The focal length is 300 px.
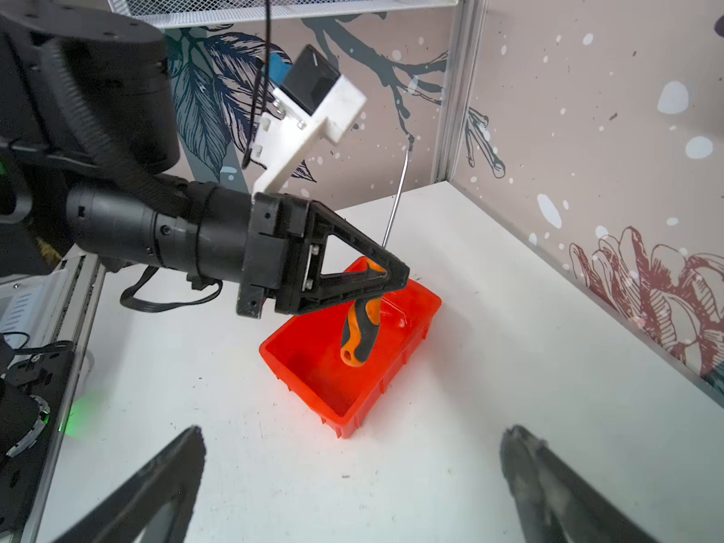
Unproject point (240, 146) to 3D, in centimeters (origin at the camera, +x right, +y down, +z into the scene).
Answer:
(-23.0, -22.1, 56.7)

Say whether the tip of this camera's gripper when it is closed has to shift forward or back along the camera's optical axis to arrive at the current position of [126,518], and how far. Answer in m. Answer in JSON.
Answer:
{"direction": "back", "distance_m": 0.032}

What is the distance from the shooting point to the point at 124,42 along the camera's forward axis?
0.125m

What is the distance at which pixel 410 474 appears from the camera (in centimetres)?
31.3

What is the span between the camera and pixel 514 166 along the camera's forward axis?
0.583m

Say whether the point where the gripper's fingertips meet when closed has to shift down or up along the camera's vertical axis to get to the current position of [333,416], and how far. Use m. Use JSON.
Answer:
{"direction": "down", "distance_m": 0.082}

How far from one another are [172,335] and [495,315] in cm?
46.7

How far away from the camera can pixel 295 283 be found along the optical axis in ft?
0.593

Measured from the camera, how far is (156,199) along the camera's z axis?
153mm

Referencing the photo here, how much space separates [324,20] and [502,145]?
0.385m

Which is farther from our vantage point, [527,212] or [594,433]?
[527,212]

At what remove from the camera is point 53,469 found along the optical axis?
31.9cm

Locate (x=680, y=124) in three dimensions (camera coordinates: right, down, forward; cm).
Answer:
(37.3, -16.2, 36.4)

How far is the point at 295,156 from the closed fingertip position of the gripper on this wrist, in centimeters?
15.2

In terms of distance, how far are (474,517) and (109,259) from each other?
0.358 metres

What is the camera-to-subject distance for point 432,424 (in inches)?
13.64

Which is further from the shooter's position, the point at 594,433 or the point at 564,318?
the point at 564,318

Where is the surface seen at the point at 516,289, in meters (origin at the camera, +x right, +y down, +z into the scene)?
(0.239, 0.026, 0.481)

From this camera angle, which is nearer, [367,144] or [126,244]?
[126,244]

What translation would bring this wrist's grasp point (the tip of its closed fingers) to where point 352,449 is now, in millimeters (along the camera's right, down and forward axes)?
(-7, 129, 235)

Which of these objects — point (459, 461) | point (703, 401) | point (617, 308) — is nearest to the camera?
point (459, 461)

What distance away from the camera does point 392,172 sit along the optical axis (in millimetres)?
721

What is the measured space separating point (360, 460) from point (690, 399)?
38.4 cm

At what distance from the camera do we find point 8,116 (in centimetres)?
13.2

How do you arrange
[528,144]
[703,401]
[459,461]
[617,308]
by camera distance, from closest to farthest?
[459,461] < [703,401] < [617,308] < [528,144]

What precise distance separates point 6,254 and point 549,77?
64.2 centimetres

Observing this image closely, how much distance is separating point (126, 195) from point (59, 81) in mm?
63
